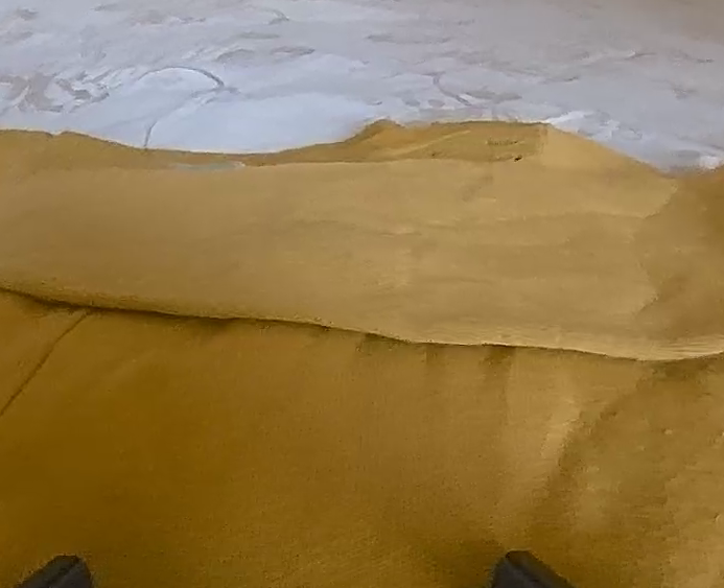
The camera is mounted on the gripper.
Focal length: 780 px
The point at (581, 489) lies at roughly 144 millimeters from the camera.
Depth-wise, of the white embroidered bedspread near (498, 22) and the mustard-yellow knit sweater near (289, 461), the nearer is the mustard-yellow knit sweater.
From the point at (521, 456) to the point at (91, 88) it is 344 millimeters.
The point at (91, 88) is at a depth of 402 millimeters.
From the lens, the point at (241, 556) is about 134 millimeters away.
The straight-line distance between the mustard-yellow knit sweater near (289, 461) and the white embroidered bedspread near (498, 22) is 455 millimeters.
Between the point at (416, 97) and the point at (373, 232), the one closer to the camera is the point at (373, 232).
